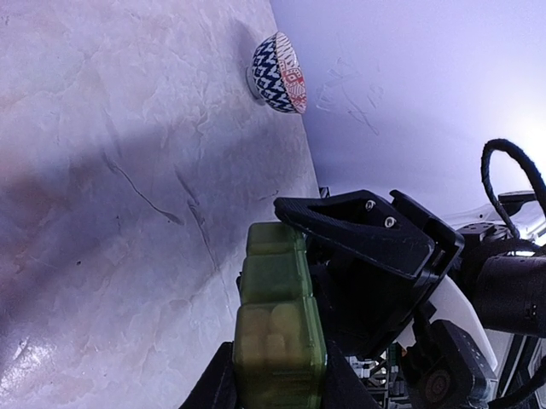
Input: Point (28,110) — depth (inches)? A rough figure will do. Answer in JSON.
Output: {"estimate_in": 4}
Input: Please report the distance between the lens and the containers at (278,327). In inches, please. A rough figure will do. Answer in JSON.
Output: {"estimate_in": 3}
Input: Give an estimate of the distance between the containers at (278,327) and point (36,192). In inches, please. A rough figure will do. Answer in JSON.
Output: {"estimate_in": 5}
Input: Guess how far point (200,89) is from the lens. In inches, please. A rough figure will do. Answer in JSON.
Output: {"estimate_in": 10}
